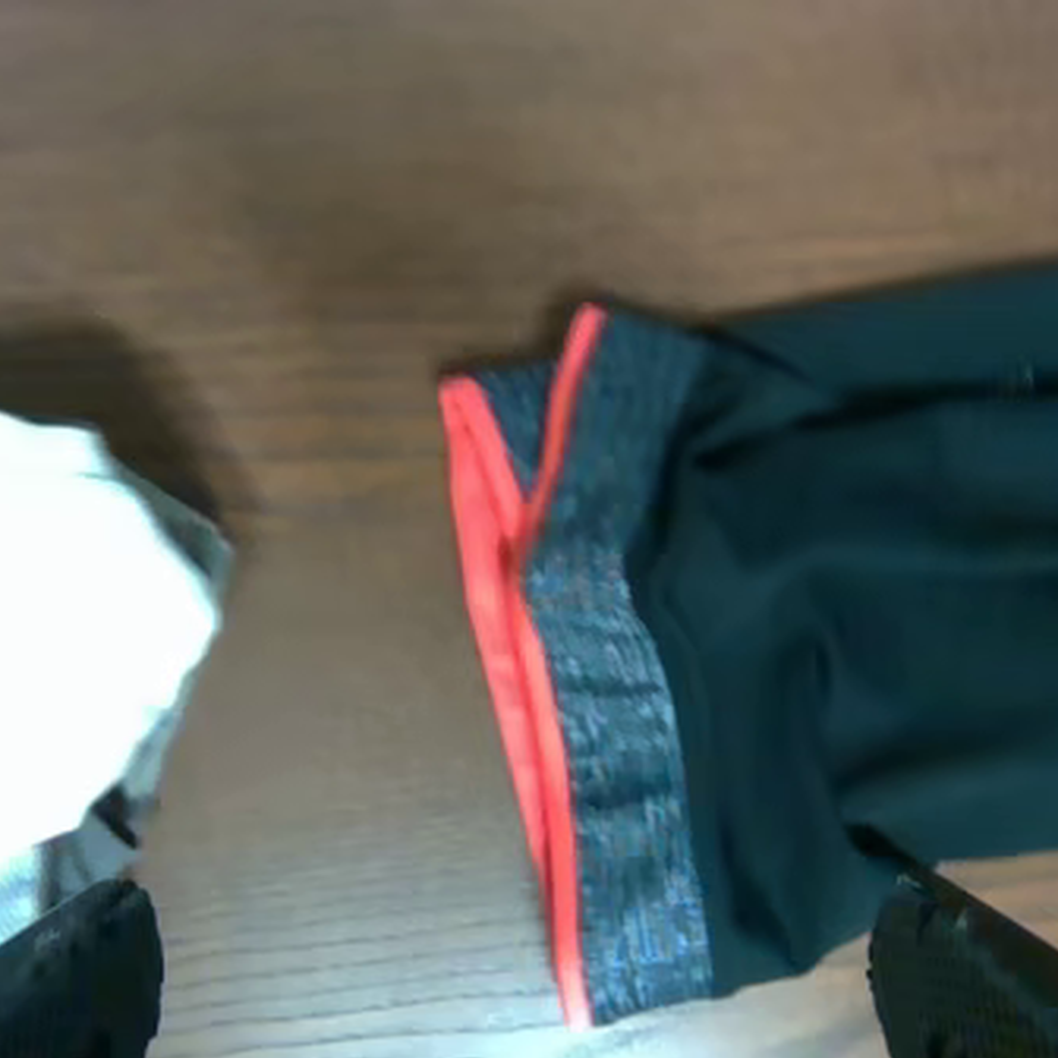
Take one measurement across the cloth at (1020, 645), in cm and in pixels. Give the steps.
Physical span: about 20.2 cm
Edges: (977, 277), (1044, 849)
Span in pixels = sqrt((1044 - 977)^2 + (849 - 277)^2) = 576 px
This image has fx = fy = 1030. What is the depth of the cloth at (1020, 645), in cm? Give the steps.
Depth = focal length * physical span / span in pixels = 1030 * 20.2 / 576 = 36.1 cm
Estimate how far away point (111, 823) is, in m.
0.298
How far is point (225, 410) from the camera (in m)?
0.343
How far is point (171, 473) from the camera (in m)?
0.339
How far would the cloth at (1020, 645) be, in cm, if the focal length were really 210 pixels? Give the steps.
Depth = focal length * physical span / span in pixels = 210 * 20.2 / 576 = 7.4 cm
